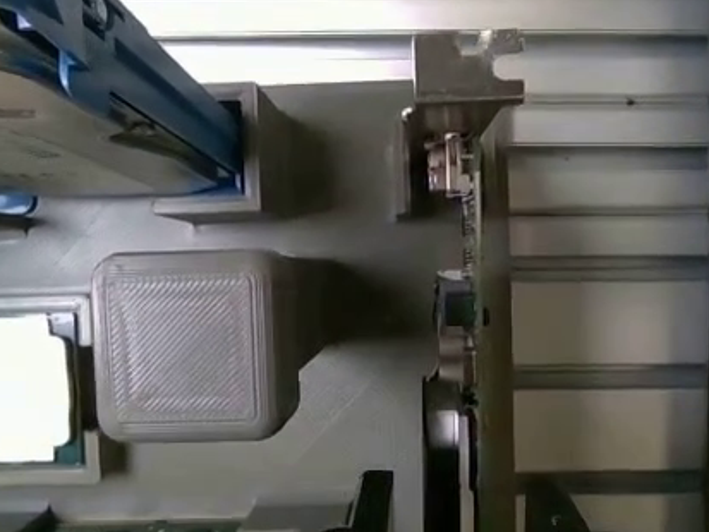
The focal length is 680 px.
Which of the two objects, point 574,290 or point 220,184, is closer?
point 220,184

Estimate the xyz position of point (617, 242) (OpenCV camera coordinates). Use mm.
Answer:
(95, -8, 239)

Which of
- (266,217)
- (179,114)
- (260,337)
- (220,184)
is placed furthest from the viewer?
(266,217)

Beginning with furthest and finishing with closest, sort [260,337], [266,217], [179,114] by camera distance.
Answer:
[266,217] > [179,114] > [260,337]

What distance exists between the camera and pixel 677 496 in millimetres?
235

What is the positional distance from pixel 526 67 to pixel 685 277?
9.5 cm

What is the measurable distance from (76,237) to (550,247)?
168 mm

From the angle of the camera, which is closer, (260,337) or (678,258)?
(260,337)

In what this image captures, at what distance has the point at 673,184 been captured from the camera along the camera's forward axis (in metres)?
0.236

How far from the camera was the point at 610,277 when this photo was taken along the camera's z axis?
0.784 feet

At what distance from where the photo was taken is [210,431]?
0.100m

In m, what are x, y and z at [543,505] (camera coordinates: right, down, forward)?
(0.037, 0.048, 0.129)

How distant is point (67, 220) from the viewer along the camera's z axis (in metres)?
0.245

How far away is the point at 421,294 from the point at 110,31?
0.462 ft

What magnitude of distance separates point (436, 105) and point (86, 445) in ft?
0.586

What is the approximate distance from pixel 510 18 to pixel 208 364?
19.3 cm

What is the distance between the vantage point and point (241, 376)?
0.323ft

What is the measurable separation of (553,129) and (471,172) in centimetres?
9.8

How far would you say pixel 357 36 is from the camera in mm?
248

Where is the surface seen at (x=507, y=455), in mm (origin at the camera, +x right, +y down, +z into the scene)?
(56, 69, 240)

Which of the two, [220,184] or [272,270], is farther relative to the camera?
[220,184]

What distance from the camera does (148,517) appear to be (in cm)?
24.1

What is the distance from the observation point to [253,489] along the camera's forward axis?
9.39 inches
